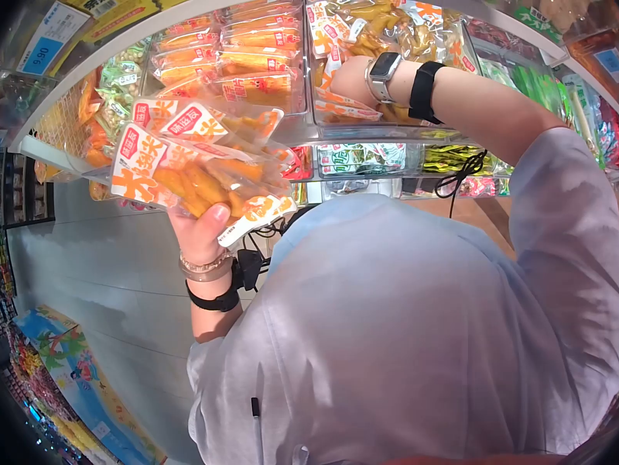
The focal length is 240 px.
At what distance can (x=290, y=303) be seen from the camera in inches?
7.98

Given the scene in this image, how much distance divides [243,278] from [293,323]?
0.469 feet

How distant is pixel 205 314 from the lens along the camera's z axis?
0.291 meters

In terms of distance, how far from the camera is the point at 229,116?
0.167 metres

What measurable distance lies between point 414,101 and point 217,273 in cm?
28.0

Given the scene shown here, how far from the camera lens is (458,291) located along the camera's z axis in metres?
0.136

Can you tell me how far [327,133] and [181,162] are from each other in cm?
28.0

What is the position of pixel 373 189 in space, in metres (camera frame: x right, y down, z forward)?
(0.257, -0.169, 0.917)

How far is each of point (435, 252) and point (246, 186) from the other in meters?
0.161

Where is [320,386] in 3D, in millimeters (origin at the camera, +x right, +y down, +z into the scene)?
(6, 117, 153)

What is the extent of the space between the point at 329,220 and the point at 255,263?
0.384 feet

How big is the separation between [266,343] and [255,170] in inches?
5.84

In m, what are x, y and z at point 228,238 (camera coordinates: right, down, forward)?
(-0.075, 0.006, 0.211)

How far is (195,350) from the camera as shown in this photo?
0.282 metres

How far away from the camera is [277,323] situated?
20.0 centimetres

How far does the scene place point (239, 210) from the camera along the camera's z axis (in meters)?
0.183

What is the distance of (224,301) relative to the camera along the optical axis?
0.282 metres

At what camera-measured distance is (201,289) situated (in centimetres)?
25.6
